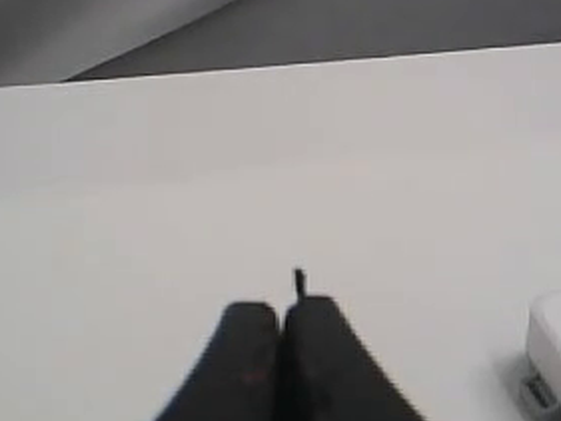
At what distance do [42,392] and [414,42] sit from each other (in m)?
0.761

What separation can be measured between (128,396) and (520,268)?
19.0cm

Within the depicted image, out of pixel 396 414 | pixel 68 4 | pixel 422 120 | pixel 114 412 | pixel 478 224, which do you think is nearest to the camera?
pixel 396 414

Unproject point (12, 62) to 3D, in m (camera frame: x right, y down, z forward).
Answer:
(-0.272, -0.151, 0.992)

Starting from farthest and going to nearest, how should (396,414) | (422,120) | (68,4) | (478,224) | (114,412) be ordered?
(68,4) > (422,120) > (478,224) > (114,412) > (396,414)

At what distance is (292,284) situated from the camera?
1.527 ft

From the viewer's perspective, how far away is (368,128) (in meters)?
0.598

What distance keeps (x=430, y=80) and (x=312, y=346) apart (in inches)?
22.29

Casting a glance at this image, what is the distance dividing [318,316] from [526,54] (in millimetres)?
605

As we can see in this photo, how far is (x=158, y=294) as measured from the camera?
0.463 meters

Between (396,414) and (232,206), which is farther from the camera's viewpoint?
(232,206)

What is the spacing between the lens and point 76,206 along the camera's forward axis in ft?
1.755

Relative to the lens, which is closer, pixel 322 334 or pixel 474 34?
pixel 322 334

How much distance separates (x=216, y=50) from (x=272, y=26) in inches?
2.55

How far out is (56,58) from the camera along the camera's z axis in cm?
100.2

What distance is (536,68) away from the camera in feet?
2.167

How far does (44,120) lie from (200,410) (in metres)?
0.562

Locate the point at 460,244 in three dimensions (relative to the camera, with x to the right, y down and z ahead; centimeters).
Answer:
(8.8, 1.6, 48.6)

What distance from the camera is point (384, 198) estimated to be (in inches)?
20.70

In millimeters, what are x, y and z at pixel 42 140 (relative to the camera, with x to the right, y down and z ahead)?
(-147, -43, 604)

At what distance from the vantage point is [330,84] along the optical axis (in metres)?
0.654

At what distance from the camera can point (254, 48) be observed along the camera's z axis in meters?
1.044

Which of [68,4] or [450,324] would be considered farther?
[68,4]
